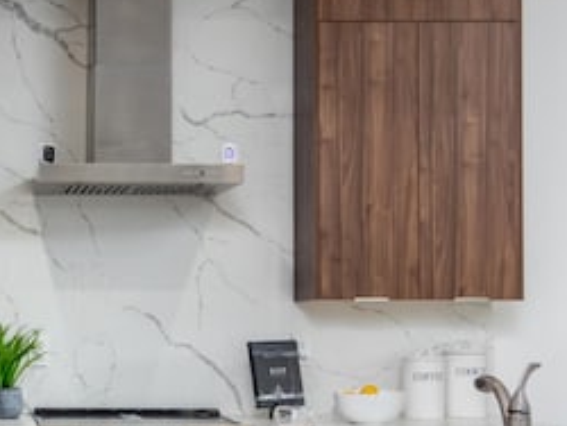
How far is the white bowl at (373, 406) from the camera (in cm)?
433.6
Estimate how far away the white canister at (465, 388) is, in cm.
454.7
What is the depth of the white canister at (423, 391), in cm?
456.2
